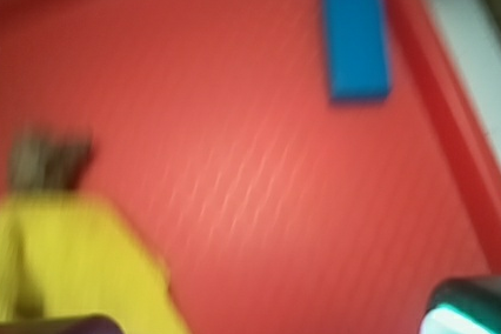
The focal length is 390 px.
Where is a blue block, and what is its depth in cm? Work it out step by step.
Position in the image: (354, 1)
Endpoints: (326, 43), (385, 38)
Size in the image = √((385 − 326)² + (43 − 38)²) = 59 px
True size ≈ 3.1 cm
Depth = focal length × true size / size in the image = 390 × 3.1 / 59 = 20.5 cm
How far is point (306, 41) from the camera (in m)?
0.210
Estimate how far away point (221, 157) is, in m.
0.199
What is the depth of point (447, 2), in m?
0.224
